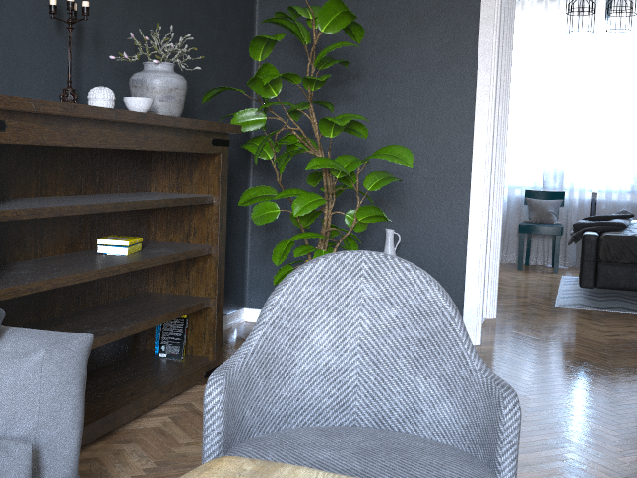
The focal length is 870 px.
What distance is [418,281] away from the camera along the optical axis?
203 cm

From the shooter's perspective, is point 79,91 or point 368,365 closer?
point 368,365

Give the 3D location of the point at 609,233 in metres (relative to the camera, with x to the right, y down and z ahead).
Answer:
(2.19, -0.04, 6.68)

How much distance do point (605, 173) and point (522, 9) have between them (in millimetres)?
1913

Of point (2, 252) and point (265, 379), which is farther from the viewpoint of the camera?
point (2, 252)

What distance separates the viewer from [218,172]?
392 cm

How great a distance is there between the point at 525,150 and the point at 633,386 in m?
5.37

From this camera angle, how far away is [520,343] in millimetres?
5184

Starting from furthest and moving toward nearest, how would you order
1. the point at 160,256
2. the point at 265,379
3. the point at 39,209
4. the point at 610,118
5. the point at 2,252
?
the point at 610,118 → the point at 160,256 → the point at 2,252 → the point at 39,209 → the point at 265,379

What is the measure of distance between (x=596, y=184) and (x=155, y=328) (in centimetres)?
669

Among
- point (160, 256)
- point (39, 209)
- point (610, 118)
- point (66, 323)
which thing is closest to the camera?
point (39, 209)

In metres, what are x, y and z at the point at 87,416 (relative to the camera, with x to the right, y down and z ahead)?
(-0.82, 0.63, 3.06)

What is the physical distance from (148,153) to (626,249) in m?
4.01

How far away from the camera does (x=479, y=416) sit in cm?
188

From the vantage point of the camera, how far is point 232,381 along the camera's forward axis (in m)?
1.85

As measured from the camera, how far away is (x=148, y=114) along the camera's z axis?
3135 mm

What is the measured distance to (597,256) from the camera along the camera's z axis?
6559 millimetres

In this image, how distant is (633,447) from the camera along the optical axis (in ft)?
10.9

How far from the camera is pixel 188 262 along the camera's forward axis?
4062 mm

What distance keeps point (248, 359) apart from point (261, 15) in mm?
3790

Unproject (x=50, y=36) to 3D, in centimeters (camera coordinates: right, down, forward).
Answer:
(-103, -78, 332)

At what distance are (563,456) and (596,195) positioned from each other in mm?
6691

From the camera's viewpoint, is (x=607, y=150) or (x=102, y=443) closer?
(x=102, y=443)
